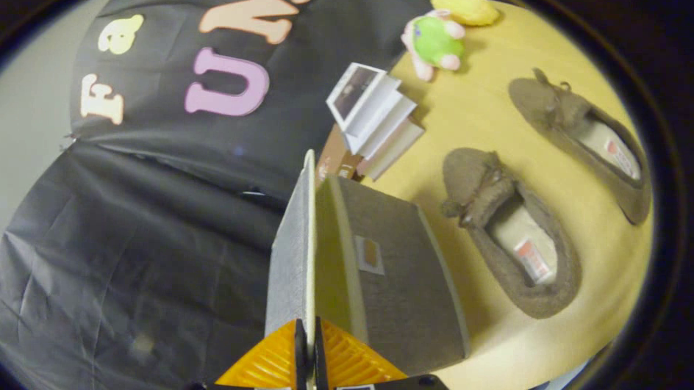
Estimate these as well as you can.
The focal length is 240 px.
### How far from the camera would you say point column 140, row 258 is? Use millimeters.
588

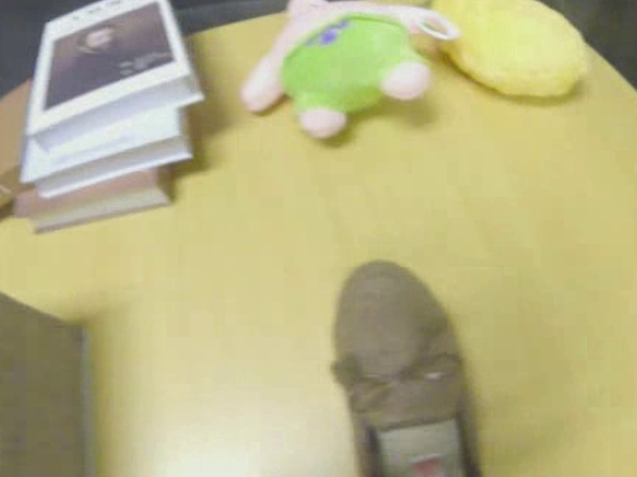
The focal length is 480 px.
### How far from the camera would you say point column 412, row 172 is? Use millimeters.
463

